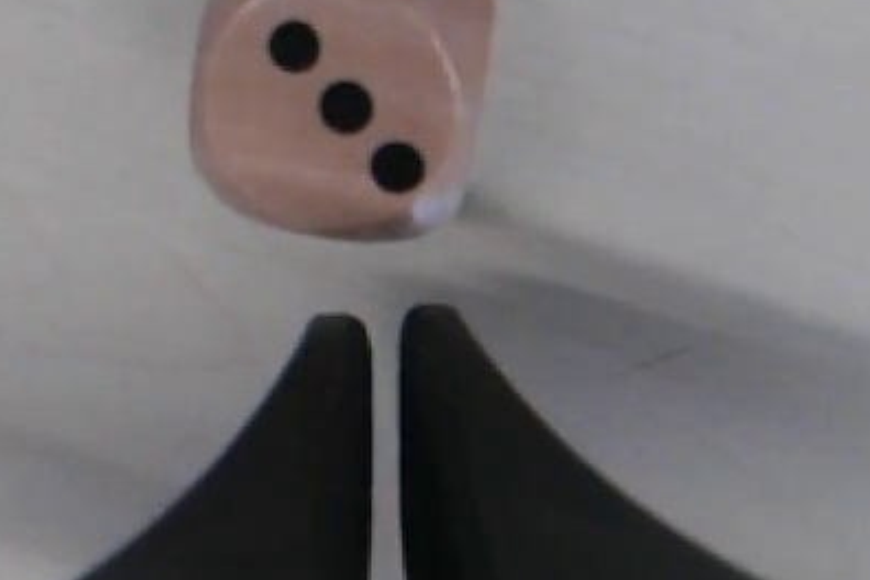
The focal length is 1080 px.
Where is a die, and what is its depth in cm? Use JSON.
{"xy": [339, 71], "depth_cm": 11.1}
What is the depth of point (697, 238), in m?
0.14
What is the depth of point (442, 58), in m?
0.11
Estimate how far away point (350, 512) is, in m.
0.08
